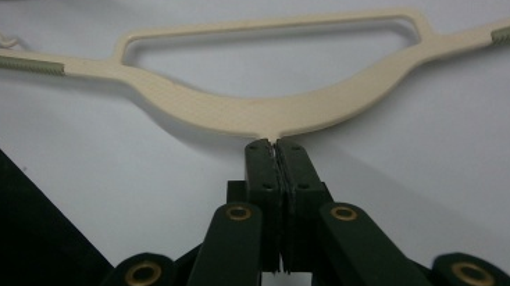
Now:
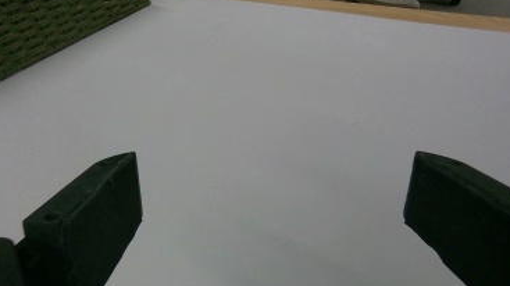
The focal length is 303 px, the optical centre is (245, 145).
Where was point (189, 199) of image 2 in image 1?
[377, 60]
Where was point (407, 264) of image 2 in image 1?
out of view
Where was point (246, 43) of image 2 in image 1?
out of view
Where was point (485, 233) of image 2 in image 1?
on the gripper
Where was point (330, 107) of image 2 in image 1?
out of view
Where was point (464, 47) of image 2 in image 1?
out of view
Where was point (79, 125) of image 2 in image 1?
out of view
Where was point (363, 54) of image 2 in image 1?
out of view
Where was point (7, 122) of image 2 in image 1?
out of view
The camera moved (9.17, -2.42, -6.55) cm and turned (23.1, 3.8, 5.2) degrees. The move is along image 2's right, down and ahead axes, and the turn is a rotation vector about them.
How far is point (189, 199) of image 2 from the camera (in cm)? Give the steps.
In image 1: (377, 60)
Lens distortion: small
Corrected for the turn = (377, 60) rotated by (-23.1, -3.8, -5.2) degrees = (347, 175)
Shift in x = 347 - 189 = 158 px
Pixels from centre = 347 - 245 = 102 px
Depth = (focal length * move right - pixels from centre * move ahead) / shift = (303 * 9.17 - 102 * (-6.55)) / 158 = (2778.51 - (-668.1)) / 158 = 3446.61 / 158 = 21.8 cm
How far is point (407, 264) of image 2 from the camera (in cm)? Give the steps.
In image 1: out of view, so can't triangulate
Depth ≈ 16.8 cm
